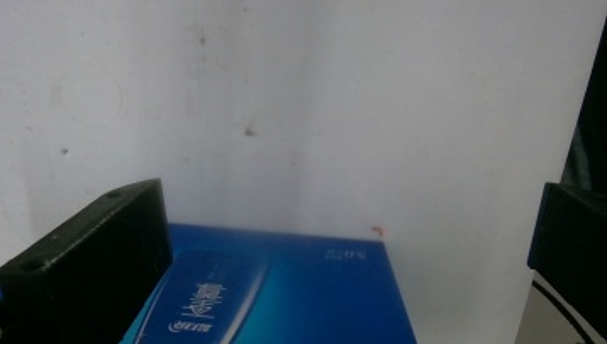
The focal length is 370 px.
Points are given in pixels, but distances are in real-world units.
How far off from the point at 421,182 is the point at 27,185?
334 mm

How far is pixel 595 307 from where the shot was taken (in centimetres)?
7.3

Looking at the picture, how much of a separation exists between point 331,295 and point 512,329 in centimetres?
22.0

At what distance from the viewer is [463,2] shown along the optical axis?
262mm

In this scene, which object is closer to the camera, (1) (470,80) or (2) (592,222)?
(2) (592,222)

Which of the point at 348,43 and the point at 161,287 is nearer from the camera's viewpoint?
the point at 161,287

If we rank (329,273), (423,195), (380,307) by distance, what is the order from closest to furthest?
(380,307) < (329,273) < (423,195)

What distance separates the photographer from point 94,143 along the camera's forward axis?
0.305m

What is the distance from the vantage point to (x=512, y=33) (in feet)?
0.872

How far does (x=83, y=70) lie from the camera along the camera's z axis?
28.8 centimetres

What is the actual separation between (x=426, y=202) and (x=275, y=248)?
13.1 cm

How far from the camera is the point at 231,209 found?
0.316 metres

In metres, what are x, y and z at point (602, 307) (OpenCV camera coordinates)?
(0.060, 0.027, 0.072)

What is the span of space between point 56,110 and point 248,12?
0.569ft

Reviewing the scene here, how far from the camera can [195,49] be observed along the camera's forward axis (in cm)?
28.0

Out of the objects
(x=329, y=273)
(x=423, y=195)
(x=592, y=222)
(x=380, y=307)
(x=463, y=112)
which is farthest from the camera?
(x=423, y=195)

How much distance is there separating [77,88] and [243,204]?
15.8cm

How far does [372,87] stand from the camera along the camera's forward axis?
28.2 centimetres

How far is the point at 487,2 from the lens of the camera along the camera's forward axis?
0.261 meters

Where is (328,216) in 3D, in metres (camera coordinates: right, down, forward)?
(0.021, 0.038, 0.313)

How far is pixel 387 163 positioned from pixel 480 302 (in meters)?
0.163

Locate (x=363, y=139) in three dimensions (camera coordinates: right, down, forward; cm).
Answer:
(4.8, -2.5, 29.3)

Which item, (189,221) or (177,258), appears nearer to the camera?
(177,258)
